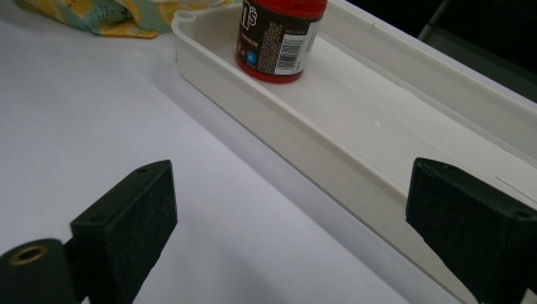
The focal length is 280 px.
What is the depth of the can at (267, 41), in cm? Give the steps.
Actual span ≈ 6.3 cm
Edge pixels: (237, 41), (313, 41)
Span in the image = 313 - 237 = 76 px
Distance = focal length × actual span / span in the image = 280 × 6.3 / 76 = 23.2 cm
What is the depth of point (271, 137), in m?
0.184
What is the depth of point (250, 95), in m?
0.174
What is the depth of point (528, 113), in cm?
24.3
